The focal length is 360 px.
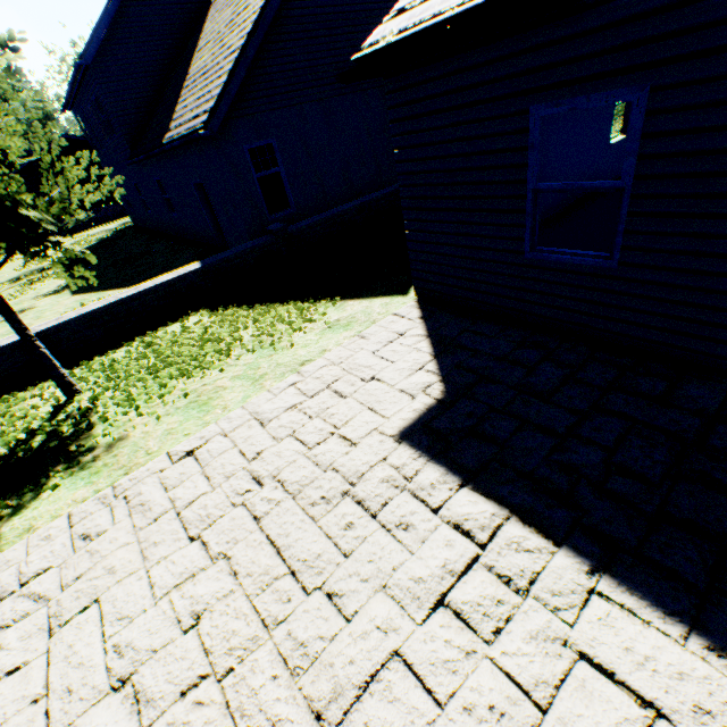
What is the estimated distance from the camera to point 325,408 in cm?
453

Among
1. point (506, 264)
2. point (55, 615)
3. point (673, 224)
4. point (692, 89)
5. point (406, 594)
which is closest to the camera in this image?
point (406, 594)

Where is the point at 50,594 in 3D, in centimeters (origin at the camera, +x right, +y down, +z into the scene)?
(-277, 205, 322)

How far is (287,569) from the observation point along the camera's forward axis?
2.95 meters

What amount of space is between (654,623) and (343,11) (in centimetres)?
1491

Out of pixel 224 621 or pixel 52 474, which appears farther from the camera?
pixel 52 474

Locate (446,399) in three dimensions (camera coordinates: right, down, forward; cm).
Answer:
(96, 41, 420)

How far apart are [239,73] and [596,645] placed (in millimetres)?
12357

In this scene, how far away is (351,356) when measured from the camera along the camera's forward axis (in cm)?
539

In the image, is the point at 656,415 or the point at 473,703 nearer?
the point at 473,703

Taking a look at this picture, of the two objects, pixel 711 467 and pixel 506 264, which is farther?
pixel 506 264

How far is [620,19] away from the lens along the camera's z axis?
295 centimetres

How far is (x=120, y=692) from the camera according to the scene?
8.18 ft

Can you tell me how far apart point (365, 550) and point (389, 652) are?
2.31 ft

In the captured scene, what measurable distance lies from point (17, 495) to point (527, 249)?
22.6ft

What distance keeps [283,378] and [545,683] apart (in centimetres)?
421

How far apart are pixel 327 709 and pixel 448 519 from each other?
1.46 metres

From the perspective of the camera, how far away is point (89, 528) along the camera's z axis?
147 inches

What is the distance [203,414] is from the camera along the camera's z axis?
498cm

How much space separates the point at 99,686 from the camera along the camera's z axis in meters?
2.55

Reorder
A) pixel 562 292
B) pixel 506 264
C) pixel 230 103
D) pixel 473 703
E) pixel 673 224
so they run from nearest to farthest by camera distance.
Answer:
pixel 473 703 < pixel 673 224 < pixel 562 292 < pixel 506 264 < pixel 230 103

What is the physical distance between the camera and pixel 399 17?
4.29m

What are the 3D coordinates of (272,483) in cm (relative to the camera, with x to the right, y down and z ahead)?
(-94, 123, 372)
